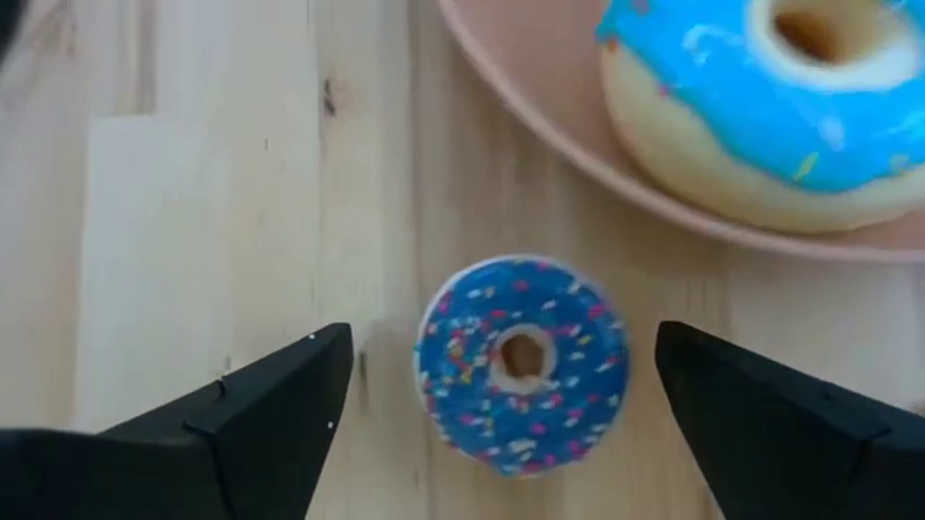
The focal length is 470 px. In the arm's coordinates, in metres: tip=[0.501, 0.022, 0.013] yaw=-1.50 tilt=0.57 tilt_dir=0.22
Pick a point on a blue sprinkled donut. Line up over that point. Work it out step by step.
Blue sprinkled donut: at (525, 421)
Spot straight below the gripper: (509, 347)
Gap right in the image ≈ 0.003 m
Gap up in the image ≈ -0.015 m
Image right, in the arm's axes = (cos(yaw), sin(yaw)) = (cos(-1.50), sin(-1.50)) = (0.071, -0.997)
Image up, in the arm's axes = (-sin(yaw), cos(yaw)) = (0.997, 0.071)
Move = gap right × image right + gap up × image up = 0.003 × (0.071, -0.997) + (-0.015) × (0.997, 0.071) = (-0.015, -0.004) m
Goal = tip + move = (0.501, 0.022) + (-0.015, -0.004) = (0.486, 0.018) m
Distance to move = √((-0.015)² + (-0.004)²) = 0.016 m
Lined up to begin with (within 0.02 m)? 0.016 < 0.02, so yes
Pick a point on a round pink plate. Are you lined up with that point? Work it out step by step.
Round pink plate: at (525, 38)
Spot straight below the gripper: (509, 347)
Gap right in the image ≈ 0.006 m
Gap up in the image ≈ 0.080 m
Image right, in the arm's axes = (cos(yaw), sin(yaw)) = (cos(-1.50), sin(-1.50)) = (0.071, -0.997)
Image up, in the arm's axes = (-sin(yaw), cos(yaw)) = (0.997, 0.071)
Move = gap right × image right + gap up × image up = 0.006 × (0.071, -0.997) + 0.080 × (0.997, 0.071) = (0.080, 0.000) m
Goal = tip + move = (0.501, 0.022) + (0.080, 0.000) = (0.581, 0.022) m
Distance to move = √(0.080² + 0.000²) = 0.080 m
Lined up (within 0.02 m)? 0.080 ≥ 0.02, so no
